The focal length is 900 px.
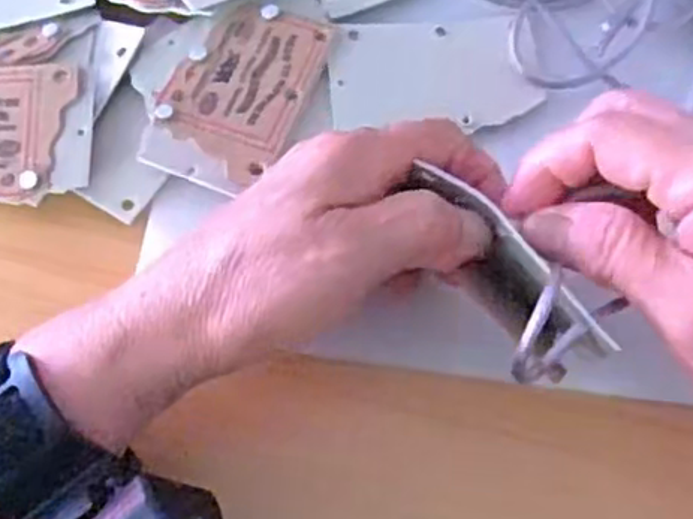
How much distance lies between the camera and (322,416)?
340mm

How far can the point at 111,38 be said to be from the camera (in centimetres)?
36.3

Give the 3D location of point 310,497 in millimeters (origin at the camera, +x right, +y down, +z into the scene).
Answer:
(-14, 89, 337)

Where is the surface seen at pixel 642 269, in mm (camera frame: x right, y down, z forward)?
(82, 3, 260)

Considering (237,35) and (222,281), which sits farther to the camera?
(237,35)

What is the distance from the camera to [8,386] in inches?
10.01

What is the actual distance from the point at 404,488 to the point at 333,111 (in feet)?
0.481

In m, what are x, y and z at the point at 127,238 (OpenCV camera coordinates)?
(-0.085, -0.008, 0.341)

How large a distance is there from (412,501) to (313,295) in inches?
4.70

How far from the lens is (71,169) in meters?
0.340

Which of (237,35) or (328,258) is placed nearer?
(328,258)

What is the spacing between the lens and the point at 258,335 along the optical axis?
0.854 ft

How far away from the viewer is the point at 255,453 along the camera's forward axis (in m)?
0.334

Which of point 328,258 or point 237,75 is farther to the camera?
point 237,75

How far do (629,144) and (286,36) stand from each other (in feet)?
0.507

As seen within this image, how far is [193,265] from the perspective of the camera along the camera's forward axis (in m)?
0.261

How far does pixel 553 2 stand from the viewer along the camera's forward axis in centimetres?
37.7

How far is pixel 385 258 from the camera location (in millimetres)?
261

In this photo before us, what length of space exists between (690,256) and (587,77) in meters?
0.132

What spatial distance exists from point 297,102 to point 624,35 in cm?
13.5

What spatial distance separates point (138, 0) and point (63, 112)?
0.197 feet
